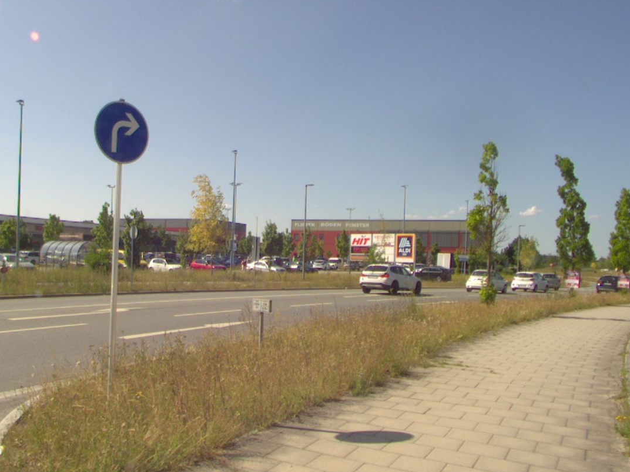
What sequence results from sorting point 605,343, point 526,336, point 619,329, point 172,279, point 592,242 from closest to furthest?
point 605,343 < point 526,336 < point 619,329 < point 172,279 < point 592,242

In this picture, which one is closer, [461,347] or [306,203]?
[461,347]

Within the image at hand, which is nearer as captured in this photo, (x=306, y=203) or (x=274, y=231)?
(x=306, y=203)

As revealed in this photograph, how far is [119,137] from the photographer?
548cm

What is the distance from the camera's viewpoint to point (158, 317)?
14.1 m

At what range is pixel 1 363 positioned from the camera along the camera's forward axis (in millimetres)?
7509

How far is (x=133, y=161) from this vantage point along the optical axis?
5.60m

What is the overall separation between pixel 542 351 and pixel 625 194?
107 ft

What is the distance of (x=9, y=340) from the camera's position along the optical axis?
9.38 metres

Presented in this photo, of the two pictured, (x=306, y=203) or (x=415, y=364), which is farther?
(x=306, y=203)

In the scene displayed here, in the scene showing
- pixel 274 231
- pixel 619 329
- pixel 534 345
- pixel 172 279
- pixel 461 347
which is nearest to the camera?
pixel 461 347

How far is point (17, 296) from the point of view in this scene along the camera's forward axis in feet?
59.5

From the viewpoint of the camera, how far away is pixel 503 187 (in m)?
20.6

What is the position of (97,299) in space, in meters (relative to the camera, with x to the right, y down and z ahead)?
(-7.57, 2.11, 19.11)

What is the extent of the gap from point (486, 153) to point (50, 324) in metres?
15.4

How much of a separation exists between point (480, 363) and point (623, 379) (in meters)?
1.87

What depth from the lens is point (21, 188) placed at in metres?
33.1

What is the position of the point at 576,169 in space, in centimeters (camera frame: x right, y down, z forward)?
(1283, -317, 3174)

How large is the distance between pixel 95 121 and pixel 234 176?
44.8 m

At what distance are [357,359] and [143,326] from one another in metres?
6.62

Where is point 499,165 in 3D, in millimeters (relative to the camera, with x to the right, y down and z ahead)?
(6069, -2282, 21017)

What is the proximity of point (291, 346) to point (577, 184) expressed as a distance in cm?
2612

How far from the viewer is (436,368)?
8966mm
